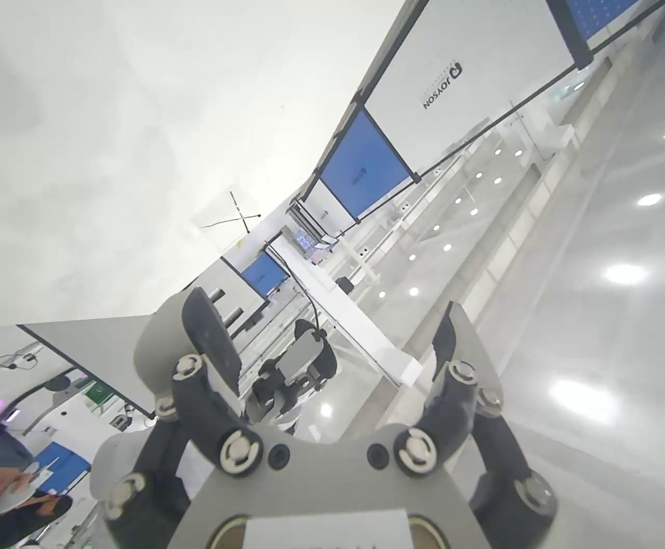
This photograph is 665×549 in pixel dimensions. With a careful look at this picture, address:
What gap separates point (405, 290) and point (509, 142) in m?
3.72

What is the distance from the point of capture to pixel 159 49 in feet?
0.44

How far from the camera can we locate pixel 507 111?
1625 mm

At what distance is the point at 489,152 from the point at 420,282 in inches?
136.82

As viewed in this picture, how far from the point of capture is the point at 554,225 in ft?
12.66

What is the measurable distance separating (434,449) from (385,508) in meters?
0.02

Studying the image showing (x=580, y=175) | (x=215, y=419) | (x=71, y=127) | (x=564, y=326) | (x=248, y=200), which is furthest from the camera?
(x=580, y=175)

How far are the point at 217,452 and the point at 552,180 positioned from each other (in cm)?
616.0

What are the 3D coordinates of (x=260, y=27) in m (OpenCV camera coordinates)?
(-0.052, -0.199, 0.174)

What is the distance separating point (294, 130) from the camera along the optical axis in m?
0.38

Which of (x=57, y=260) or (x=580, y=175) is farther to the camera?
(x=580, y=175)

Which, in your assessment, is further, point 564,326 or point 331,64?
point 564,326

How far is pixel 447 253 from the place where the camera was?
187.45 inches

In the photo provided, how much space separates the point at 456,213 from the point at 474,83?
13.337ft

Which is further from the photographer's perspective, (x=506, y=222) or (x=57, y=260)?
(x=506, y=222)

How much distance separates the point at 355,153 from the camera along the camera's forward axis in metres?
2.61

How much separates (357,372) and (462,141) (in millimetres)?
3742

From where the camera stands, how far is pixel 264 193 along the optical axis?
52.6cm

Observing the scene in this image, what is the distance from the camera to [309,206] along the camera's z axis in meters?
3.78

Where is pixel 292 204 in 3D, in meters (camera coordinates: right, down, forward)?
(-0.567, -1.355, 3.701)

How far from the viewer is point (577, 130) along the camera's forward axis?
4.18m

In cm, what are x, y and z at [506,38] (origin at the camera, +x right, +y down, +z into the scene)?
(110.6, -157.1, 139.2)

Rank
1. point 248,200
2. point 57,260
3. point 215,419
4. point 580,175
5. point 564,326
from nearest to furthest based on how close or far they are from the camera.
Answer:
point 215,419 → point 57,260 → point 248,200 → point 564,326 → point 580,175
